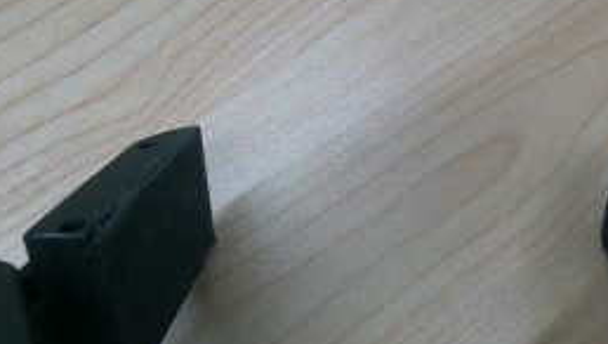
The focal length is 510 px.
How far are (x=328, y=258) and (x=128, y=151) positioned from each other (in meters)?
0.041

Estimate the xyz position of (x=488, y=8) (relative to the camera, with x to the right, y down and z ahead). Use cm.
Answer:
(4.5, -4.0, 12.0)

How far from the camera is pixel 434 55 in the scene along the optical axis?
0.384 ft

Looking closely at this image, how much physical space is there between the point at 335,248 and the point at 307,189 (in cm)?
1.4

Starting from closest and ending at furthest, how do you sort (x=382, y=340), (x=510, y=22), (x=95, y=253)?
(x=95, y=253), (x=382, y=340), (x=510, y=22)

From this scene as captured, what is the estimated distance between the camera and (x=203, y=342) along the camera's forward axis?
0.321ft

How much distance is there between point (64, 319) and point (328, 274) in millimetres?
47

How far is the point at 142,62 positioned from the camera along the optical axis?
0.407ft

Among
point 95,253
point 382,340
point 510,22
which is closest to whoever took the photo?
point 95,253

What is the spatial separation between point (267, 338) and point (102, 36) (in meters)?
0.081

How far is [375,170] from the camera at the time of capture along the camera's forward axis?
0.352ft

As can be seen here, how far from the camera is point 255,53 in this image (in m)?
0.122

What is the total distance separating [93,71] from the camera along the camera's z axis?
124 mm

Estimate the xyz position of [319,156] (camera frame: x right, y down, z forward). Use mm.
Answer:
(4, -3, 110)

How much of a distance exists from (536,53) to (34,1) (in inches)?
4.81

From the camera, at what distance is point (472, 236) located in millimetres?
99

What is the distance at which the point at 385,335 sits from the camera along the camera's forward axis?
94mm

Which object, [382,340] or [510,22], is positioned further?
[510,22]

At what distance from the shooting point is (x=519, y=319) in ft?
0.301

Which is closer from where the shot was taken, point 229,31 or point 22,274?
point 22,274

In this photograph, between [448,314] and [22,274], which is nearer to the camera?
[22,274]

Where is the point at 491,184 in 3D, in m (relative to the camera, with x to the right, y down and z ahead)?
(0.039, 0.003, 0.103)
